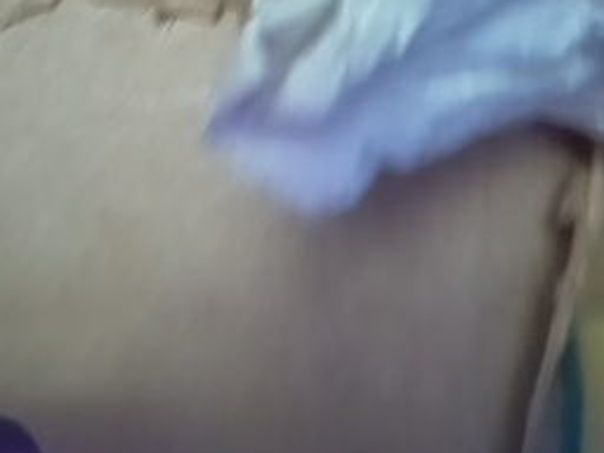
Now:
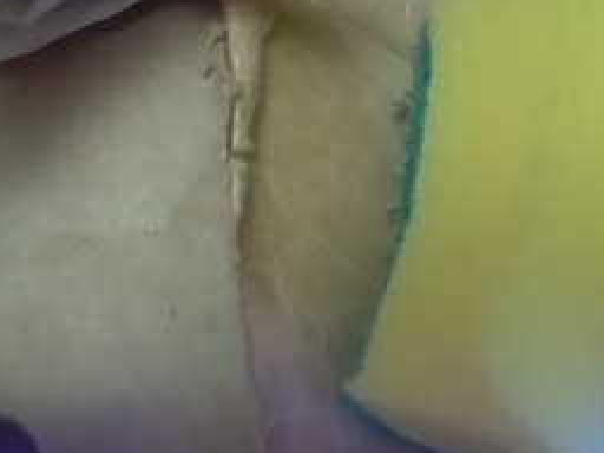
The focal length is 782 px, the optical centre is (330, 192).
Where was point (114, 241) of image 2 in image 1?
[425, 317]
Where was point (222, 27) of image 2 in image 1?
[572, 159]
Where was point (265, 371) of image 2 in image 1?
out of view
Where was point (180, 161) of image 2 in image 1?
[500, 265]
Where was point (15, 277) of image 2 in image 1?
[335, 323]
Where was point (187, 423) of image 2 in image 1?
out of view
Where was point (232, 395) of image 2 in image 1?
out of view
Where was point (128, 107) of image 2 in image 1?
[472, 205]
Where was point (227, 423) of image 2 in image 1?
out of view
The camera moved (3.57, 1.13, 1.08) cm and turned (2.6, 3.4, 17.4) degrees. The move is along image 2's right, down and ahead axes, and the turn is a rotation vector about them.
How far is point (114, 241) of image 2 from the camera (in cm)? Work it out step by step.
Match in image 1: (425, 317)
Lens distortion: small
With the camera's turn undone = (425, 317) rotated by (-2.6, -3.4, -17.4) degrees = (418, 325)
Disparity in x = 418 - 114 = 304 px
Pixels from centre = 418 - 330 = 88 px
Depth = (focal length * move right - pixels from centre * move ahead) / disparity = (782 * 3.57 - 88 * 1.08) / 304 = (2791.74 - 95.04) / 304 = 2696.7 / 304 = 8.9 cm
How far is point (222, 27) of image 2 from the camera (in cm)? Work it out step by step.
Match in image 1: (572, 159)
Lens distortion: small
With the camera's turn undone = (572, 159) rotated by (-2.6, -3.4, -17.4) degrees = (507, 132)
Disparity in x = 507 - 222 = 285 px
Pixels from centre = 507 - 330 = 177 px
Depth = (focal length * move right - pixels from centre * move ahead) / disparity = (782 * 3.57 - 177 * 1.08) / 285 = (2791.74 - 191.16) / 285 = 2600.58 / 285 = 9.1 cm
